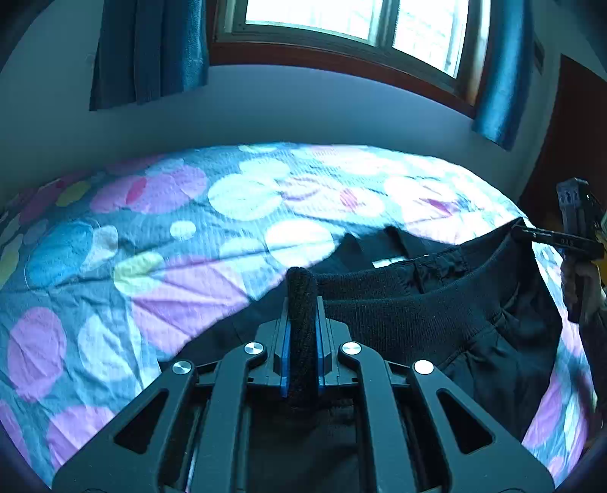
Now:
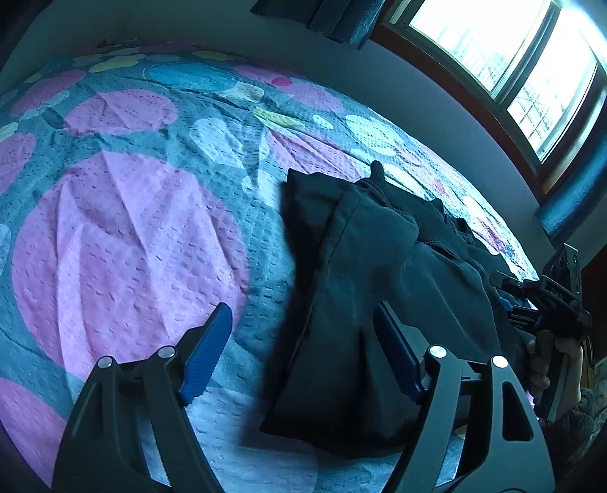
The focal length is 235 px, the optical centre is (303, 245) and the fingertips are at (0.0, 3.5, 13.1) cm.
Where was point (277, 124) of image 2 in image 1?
[139, 275]
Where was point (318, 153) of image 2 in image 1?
[185, 293]
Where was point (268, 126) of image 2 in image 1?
[128, 295]
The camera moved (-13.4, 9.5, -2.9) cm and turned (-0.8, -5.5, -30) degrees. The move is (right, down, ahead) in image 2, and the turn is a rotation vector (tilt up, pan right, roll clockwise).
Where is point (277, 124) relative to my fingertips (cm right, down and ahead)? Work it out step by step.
Same point in image 1: (139, 275)
Lens distortion: too large to triangulate
Depth by eye ~ 27.1 cm
Right of the camera ~ -3.3 cm
Down from the camera ~ -15.6 cm
From the fingertips = (right, down, depth) - fingertips = (-3.3, -15.6, 27.1) - (0.0, 3.5, 13.1) = (-3.3, -19.1, 14.0) cm
Between the fingers? no
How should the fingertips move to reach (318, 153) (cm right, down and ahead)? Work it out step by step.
Same point in image 1: (185, 293)
Lens distortion: too large to triangulate
Depth by eye ~ 26.8 cm
Right of the camera ~ 1.8 cm
Down from the camera ~ -11.1 cm
From the fingertips = (right, down, depth) - fingertips = (1.8, -11.1, 26.8) - (0.0, 3.5, 13.1) = (1.8, -14.6, 13.7) cm
Between the fingers? no
